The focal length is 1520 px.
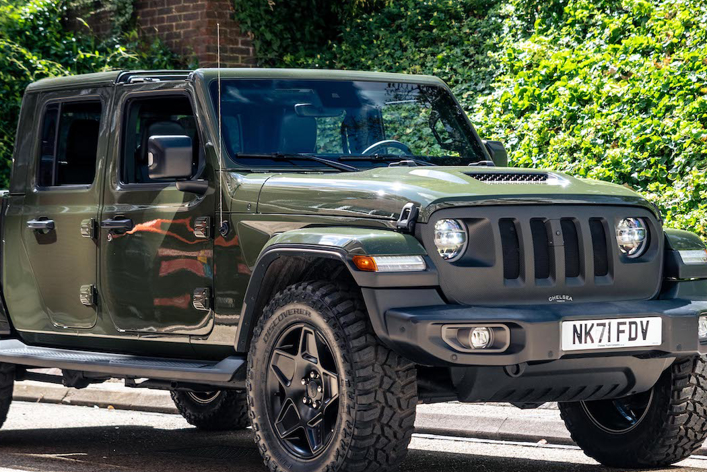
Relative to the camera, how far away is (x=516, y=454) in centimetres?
913

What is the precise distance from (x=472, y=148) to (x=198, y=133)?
1.66m

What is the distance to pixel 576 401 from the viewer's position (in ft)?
26.4

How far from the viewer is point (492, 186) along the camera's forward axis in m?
7.30

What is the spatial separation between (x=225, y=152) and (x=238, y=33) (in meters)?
8.94

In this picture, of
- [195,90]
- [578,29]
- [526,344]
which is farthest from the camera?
[578,29]

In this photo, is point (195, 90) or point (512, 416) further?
point (512, 416)

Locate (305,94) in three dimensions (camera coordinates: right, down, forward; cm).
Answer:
(-27, -78, 836)

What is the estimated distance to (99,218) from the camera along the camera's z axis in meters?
8.56

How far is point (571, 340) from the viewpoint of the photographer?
6.95 metres

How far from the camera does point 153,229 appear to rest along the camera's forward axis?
26.8 ft

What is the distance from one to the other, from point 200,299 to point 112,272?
775 mm

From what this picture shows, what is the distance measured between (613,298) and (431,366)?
0.97 m

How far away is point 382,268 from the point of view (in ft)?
22.2

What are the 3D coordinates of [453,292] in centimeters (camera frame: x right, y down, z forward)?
(46, 26, 694)

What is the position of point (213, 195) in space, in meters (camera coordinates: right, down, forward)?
(-0.73, -0.21, 7.88)

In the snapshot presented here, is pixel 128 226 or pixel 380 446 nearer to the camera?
pixel 380 446

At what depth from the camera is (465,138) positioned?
888cm

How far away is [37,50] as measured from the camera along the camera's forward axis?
1796 centimetres

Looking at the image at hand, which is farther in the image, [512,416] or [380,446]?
[512,416]

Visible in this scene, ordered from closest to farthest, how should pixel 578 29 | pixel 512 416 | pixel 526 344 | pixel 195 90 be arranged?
pixel 526 344
pixel 195 90
pixel 512 416
pixel 578 29

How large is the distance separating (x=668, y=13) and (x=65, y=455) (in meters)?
7.09

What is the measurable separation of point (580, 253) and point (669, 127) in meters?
4.91
